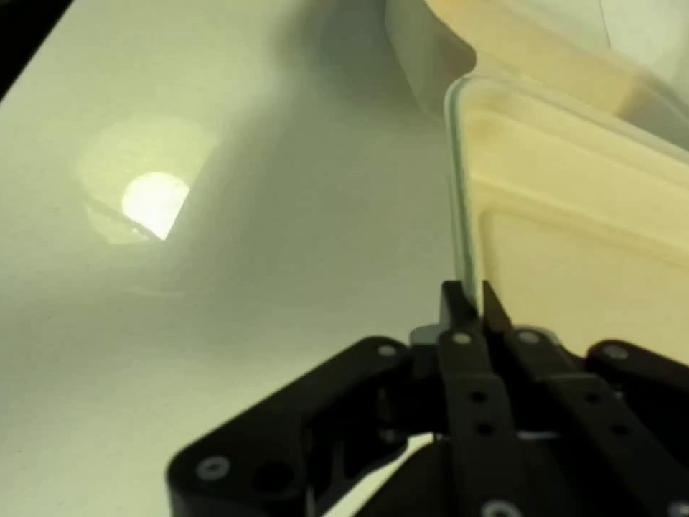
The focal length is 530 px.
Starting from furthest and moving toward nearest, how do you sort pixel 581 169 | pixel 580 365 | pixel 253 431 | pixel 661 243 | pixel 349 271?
1. pixel 349 271
2. pixel 661 243
3. pixel 581 169
4. pixel 580 365
5. pixel 253 431

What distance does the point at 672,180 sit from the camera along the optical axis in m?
0.219

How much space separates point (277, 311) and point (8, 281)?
0.405 feet

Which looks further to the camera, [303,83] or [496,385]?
[303,83]

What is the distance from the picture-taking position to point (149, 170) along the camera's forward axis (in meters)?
0.248

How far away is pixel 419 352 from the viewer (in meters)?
0.129

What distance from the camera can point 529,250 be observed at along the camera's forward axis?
20.1 cm

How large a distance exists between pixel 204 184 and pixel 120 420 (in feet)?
0.389

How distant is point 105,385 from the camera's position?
0.247 meters

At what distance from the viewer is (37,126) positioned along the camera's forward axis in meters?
0.222

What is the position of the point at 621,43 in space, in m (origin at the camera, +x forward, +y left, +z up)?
(0.440, -0.236, 0.183)

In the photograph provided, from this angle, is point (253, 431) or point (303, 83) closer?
point (253, 431)

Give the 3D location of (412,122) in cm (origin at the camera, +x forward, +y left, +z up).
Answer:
(32.9, -4.3, 8.5)

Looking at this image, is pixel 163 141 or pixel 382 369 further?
pixel 163 141

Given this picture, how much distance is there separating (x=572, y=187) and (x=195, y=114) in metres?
0.176

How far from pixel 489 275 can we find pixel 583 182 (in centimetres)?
6.7

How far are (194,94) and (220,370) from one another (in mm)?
138

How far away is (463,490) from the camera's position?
0.235 ft

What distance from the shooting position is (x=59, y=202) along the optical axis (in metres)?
0.229

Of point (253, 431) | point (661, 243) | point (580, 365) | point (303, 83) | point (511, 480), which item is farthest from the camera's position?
point (303, 83)

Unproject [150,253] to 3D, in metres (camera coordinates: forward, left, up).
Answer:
(0.251, 0.091, 0.002)

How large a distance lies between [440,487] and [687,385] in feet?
0.198

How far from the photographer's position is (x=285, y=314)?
0.293 m
